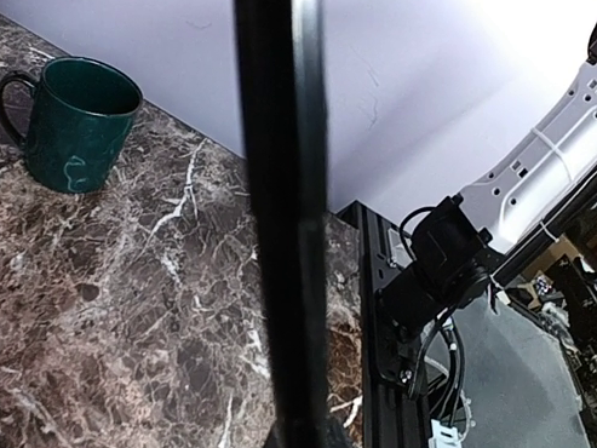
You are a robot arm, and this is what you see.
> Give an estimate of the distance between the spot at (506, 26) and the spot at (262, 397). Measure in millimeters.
approximately 525 millimeters
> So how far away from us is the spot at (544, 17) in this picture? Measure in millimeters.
approximately 447 millimeters
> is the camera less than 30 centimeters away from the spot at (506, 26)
no
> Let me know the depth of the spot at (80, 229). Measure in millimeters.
approximately 295 millimeters
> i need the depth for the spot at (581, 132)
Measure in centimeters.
approximately 28.6 centimeters
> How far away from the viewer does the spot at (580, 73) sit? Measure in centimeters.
approximately 29.7 centimeters
